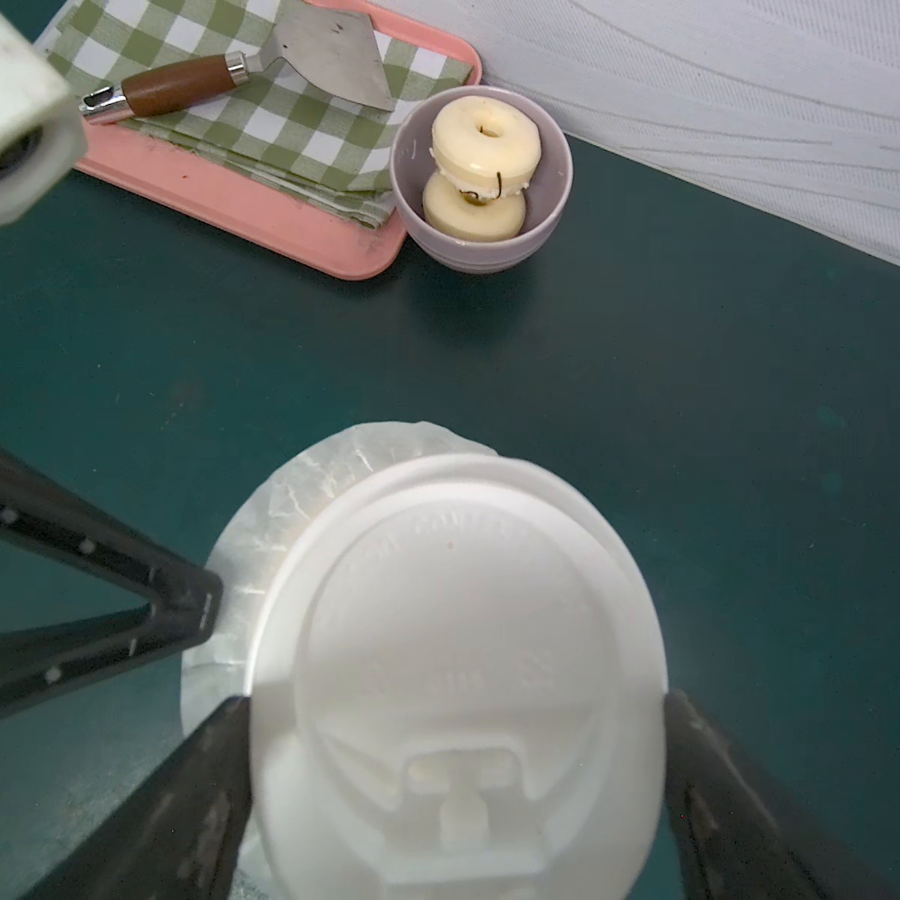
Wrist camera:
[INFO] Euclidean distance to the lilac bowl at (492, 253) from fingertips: 11 inches.
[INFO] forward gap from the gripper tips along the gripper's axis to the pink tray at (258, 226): 14 inches.
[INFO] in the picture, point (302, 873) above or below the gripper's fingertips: Below.
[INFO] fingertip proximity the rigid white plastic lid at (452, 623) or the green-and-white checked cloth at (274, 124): The rigid white plastic lid.
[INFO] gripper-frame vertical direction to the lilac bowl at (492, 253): Up.
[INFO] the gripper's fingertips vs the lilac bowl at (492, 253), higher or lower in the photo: Lower.
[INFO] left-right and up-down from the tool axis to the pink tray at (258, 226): Left by 5 inches and up by 2 inches.
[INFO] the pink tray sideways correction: Left by 5 inches.
